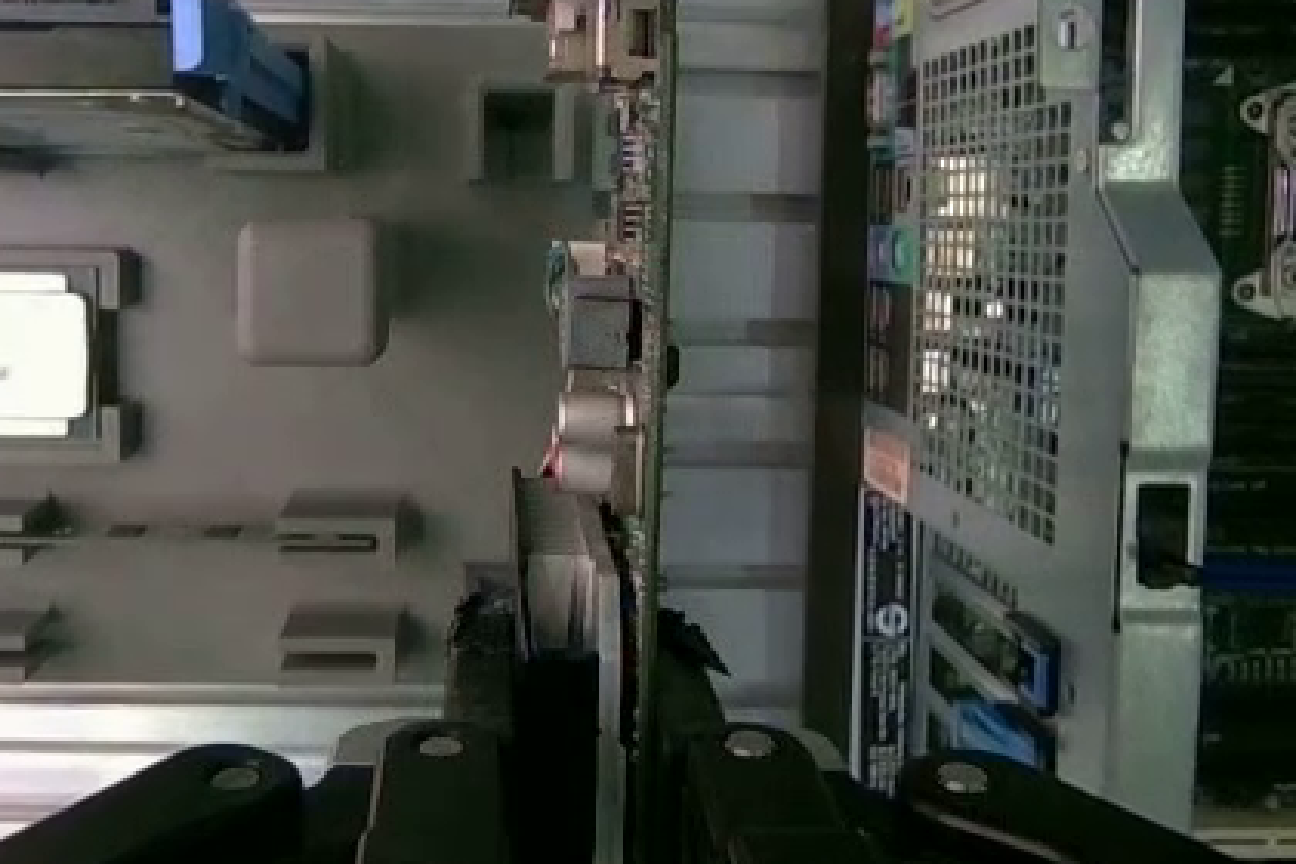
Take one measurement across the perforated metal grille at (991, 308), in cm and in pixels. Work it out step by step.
Actual size: about 11.0 cm
Edges: (989, 507), (994, 38)
Size in pixels = sqrt((994 - 989)^2 + (507 - 38)^2) = 469 px
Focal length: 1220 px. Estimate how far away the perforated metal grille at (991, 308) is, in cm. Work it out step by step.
Distance = focal length * actual size / size in pixels = 1220 * 11.0 / 469 = 28.6 cm
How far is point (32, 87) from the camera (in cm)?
22.9
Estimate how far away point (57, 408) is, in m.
0.365
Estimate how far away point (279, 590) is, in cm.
38.1
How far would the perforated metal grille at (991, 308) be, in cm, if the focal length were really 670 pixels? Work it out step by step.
Distance = focal length * actual size / size in pixels = 670 * 11.0 / 469 = 15.7 cm
